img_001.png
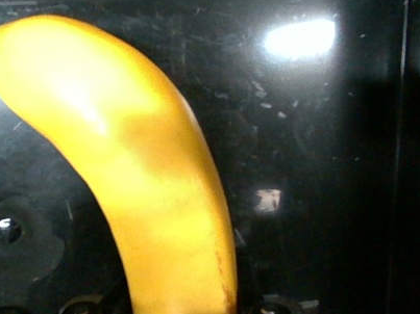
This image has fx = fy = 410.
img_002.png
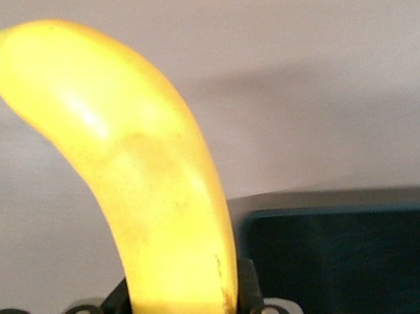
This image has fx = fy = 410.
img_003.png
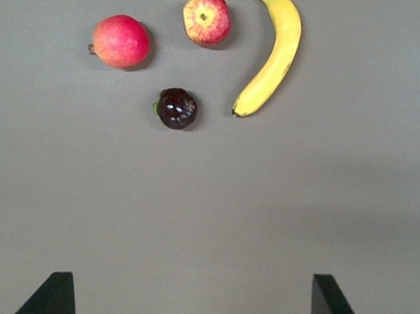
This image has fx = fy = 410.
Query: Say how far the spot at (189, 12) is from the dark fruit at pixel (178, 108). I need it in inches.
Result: About 5 inches.
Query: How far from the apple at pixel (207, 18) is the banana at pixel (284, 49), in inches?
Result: My estimate is 5 inches.
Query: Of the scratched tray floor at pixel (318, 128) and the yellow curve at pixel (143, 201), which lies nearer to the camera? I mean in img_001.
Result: The yellow curve is closer to the camera.
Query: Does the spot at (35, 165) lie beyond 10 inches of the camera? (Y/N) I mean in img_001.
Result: N.
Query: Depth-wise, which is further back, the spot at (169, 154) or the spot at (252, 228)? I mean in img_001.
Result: That would be the spot at (252, 228).
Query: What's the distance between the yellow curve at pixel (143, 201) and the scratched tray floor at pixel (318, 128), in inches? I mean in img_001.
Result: Roughly 3 inches in a straight line.
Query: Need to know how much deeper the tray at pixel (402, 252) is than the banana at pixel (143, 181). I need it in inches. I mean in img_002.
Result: Close to 8 inches.
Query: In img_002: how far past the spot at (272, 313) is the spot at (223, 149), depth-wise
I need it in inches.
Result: Looks like 8 inches.
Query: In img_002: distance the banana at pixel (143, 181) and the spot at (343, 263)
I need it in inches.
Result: My estimate is 10 inches.
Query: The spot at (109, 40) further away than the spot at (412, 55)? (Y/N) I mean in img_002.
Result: N.
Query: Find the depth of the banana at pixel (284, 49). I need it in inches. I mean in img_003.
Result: 22 inches.
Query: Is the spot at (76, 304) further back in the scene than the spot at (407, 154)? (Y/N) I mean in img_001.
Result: N.
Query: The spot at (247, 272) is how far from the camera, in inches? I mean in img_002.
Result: About 6 inches.
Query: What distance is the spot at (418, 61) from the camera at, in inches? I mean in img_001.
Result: I'd say 6 inches.
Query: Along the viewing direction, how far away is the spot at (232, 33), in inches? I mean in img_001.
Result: Estimated at 6 inches.
